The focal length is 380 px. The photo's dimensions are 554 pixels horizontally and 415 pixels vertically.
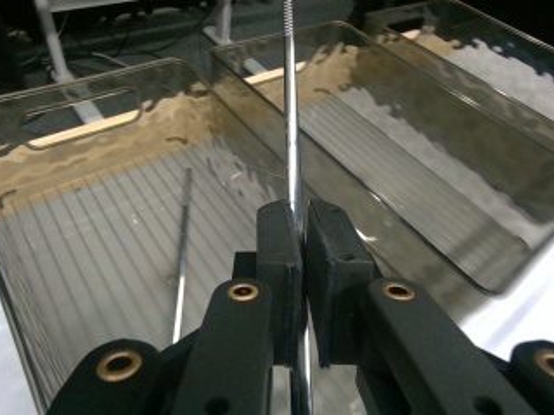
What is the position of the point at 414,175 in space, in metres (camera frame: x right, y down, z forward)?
(0.126, -0.029, 0.350)

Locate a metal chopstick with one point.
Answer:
(293, 130)

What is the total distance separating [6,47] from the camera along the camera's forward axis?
44.03 inches

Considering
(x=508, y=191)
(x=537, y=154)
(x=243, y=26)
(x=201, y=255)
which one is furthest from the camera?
(x=243, y=26)

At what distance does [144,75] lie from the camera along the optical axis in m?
0.271

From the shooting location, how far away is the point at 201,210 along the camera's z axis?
28.2 centimetres

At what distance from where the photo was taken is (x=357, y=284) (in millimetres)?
80

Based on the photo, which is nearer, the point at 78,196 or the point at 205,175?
the point at 78,196

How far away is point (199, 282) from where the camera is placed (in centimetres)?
24.4

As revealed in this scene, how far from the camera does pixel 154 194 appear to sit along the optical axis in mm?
285

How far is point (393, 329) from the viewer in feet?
0.205

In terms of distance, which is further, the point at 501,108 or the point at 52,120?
the point at 501,108

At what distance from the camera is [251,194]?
269 millimetres

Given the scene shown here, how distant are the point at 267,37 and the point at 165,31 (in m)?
1.689

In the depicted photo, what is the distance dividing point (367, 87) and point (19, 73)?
1287mm

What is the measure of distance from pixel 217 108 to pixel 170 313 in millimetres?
142

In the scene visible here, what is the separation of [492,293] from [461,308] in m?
0.020

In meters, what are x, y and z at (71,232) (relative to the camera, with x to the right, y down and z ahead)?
(-0.142, 0.017, 0.253)
